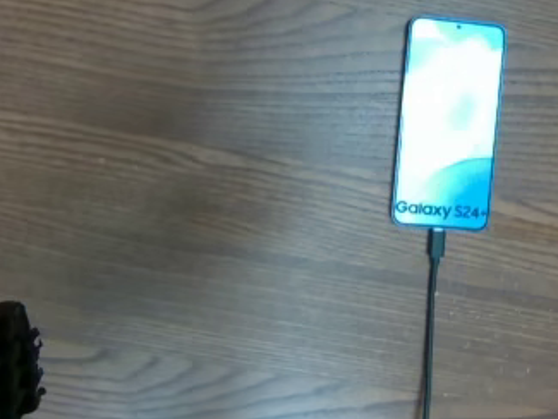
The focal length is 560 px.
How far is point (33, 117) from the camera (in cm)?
40.4
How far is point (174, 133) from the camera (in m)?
0.412
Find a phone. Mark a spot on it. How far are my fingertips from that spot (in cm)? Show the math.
Where the fingertips would meet: pixel (297, 336), depth ≈ 9.5 cm
Phone: pixel (452, 76), depth ≈ 42.1 cm
Ahead = object depth − fingertip depth = 42.1 − 9.5 = 32.6 cm
Right of the fingertips ≈ 11.3 cm
Down from the fingertips ≈ -8.1 cm
Straight-line distance = √(ahead² + right² + down²) = √(32.6² + 11.3² + (-8.1)²) = 35.4 cm
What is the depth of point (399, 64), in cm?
42.5
